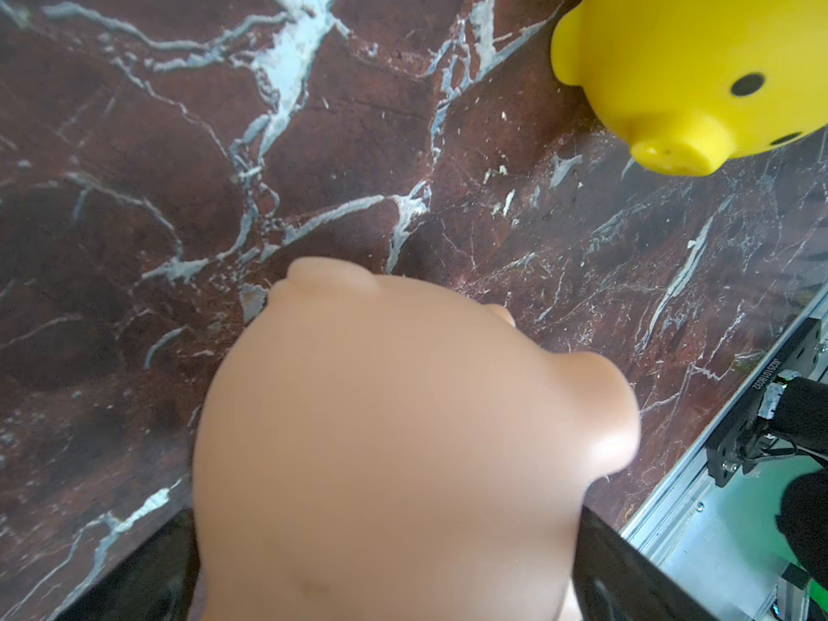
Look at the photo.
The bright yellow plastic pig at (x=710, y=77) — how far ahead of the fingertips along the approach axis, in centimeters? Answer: The forward distance from the fingertips along the approach axis to the bright yellow plastic pig at (x=710, y=77) is 7.5 centimeters.
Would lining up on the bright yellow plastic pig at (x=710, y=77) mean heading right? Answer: yes
